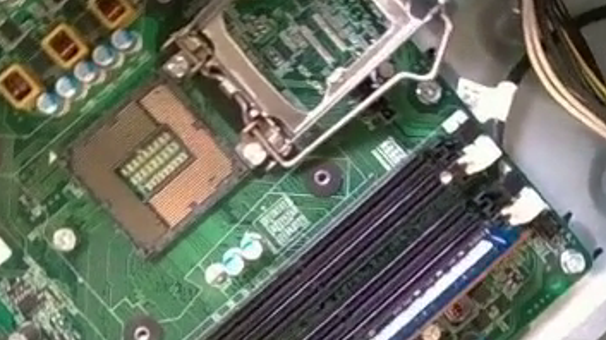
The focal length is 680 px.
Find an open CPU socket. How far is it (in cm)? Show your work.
Position in the image: (158, 160)
Edges: (110, 114), (198, 215)
Size in pixels = √((198 − 110)² + (215 − 114)²) = 134 px
Real size ≈ 4.1 cm
Distance from the camera = focal length × real size ÷ size in pixels = 680 × 4.1 ÷ 134 = 20.8 cm
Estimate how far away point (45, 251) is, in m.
0.210
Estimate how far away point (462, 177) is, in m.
0.204
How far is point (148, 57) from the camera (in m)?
0.209
